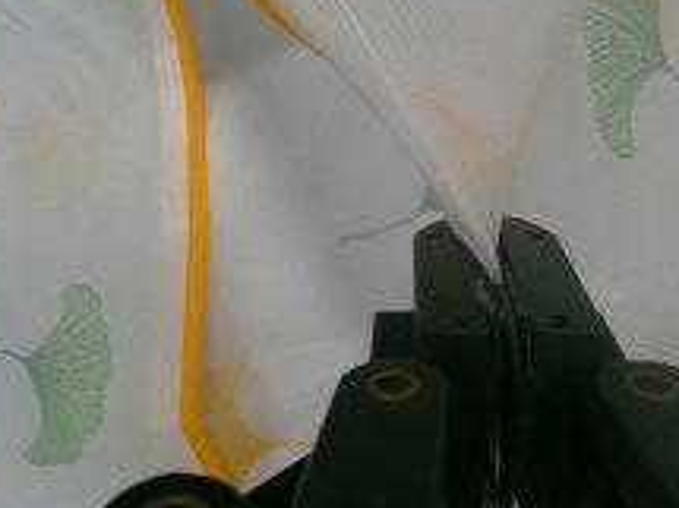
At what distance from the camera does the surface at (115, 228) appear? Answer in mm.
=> It's about 237 millimetres away.
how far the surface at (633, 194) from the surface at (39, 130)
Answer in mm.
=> 202 millimetres or so.
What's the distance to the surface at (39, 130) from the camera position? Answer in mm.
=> The surface at (39, 130) sits about 253 millimetres away.
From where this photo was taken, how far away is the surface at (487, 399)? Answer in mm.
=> The surface at (487, 399) sits about 80 millimetres away.
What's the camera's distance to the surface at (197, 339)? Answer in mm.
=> 222 millimetres or so.
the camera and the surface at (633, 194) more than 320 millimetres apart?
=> No.
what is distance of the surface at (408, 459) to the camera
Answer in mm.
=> 61 millimetres, roughly.
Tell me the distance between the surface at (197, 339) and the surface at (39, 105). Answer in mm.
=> They're about 106 millimetres apart.
